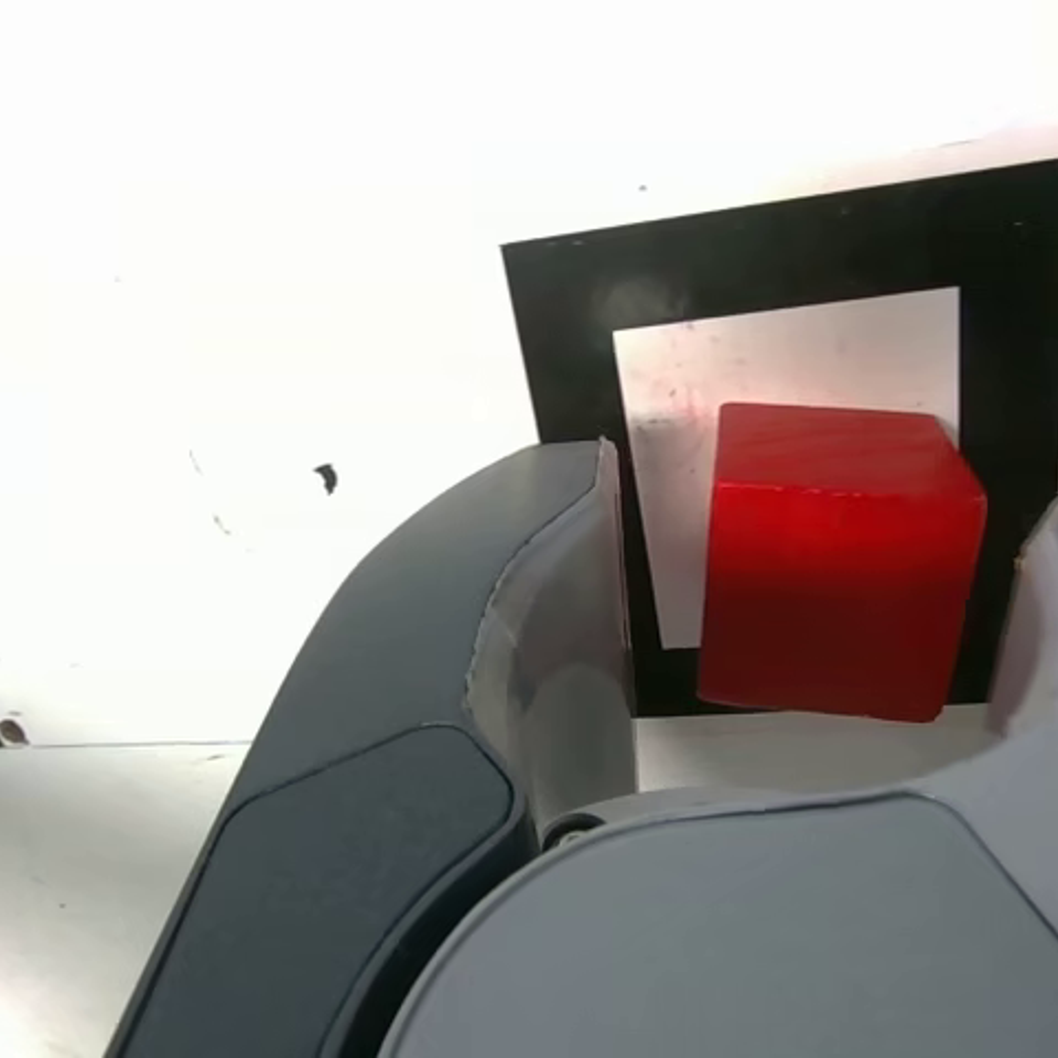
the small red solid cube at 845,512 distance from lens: 5 in
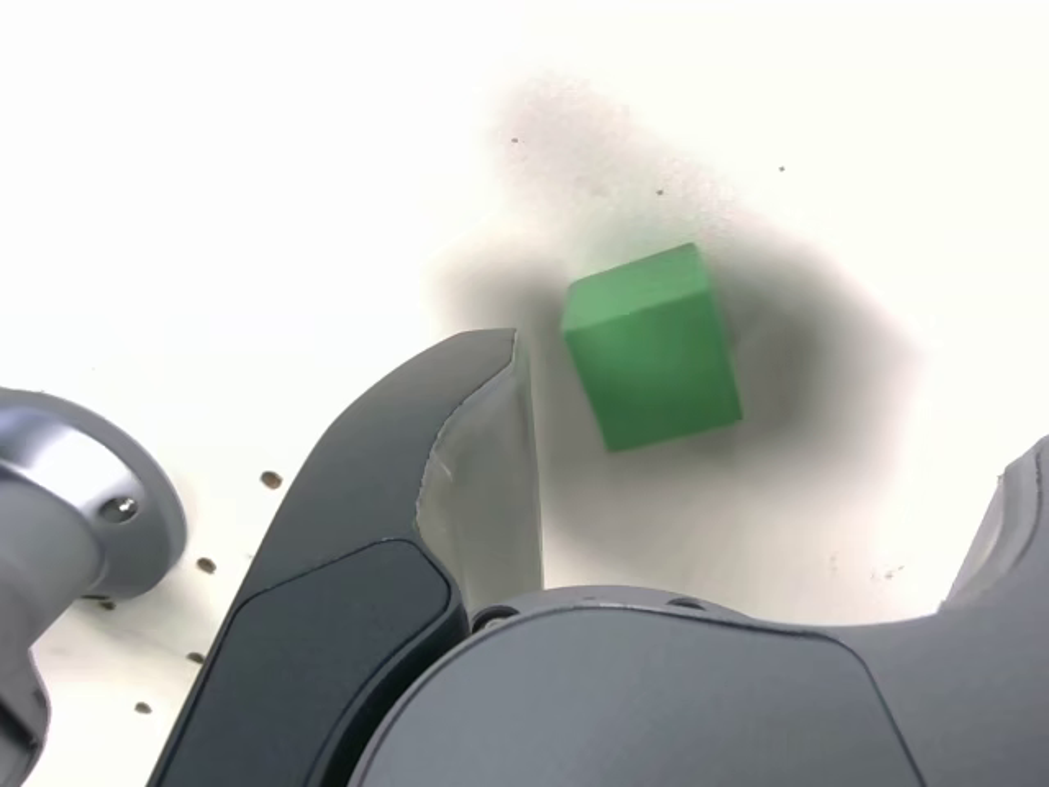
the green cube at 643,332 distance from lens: 6 in
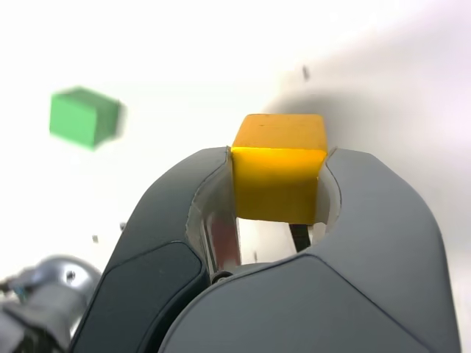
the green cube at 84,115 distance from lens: 9 in
